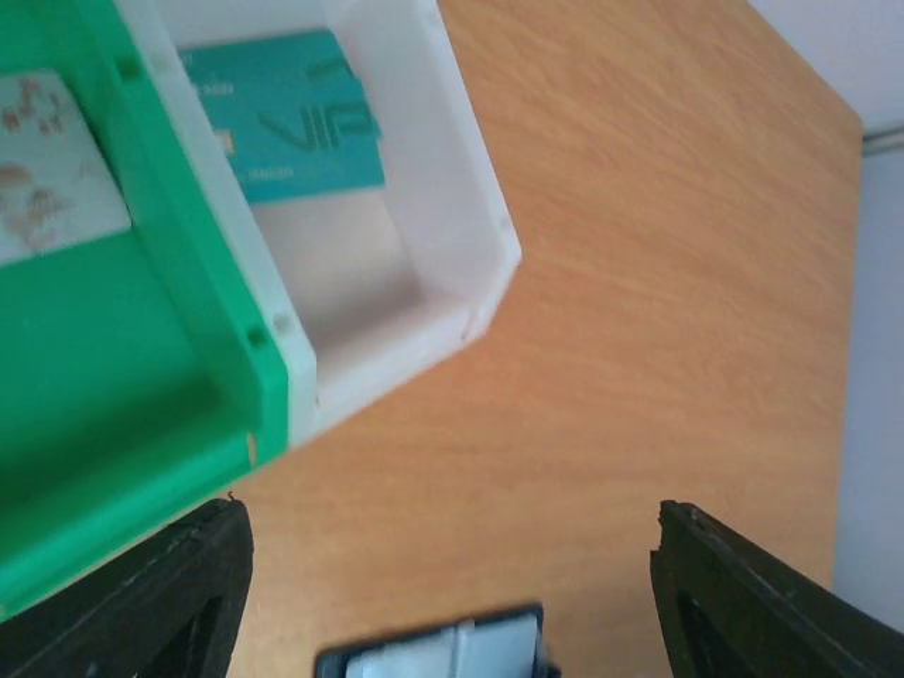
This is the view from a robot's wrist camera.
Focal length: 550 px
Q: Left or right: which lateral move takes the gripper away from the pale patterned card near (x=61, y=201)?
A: Right.
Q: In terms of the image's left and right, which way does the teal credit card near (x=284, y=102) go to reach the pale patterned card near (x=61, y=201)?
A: Left.
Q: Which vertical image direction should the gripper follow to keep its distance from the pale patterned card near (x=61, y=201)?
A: Down.
